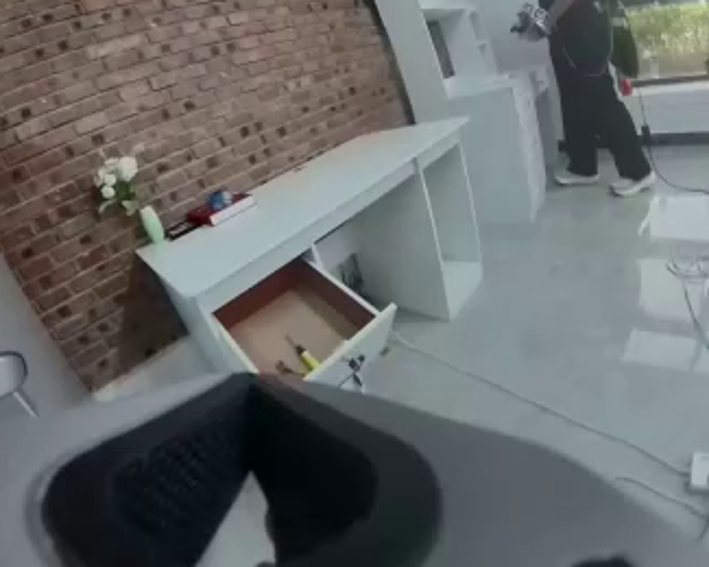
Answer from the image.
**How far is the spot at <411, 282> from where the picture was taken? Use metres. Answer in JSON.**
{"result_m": 1.4}

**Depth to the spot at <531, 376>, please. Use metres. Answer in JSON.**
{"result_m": 1.1}

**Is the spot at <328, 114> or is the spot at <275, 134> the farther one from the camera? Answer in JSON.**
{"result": "spot at <328, 114>"}

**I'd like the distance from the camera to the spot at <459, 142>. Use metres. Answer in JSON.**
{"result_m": 1.2}

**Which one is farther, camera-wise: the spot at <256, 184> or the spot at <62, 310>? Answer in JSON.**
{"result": "spot at <256, 184>"}

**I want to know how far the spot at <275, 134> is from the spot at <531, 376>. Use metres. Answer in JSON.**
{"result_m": 1.3}

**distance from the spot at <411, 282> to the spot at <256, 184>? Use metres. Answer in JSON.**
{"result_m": 0.8}

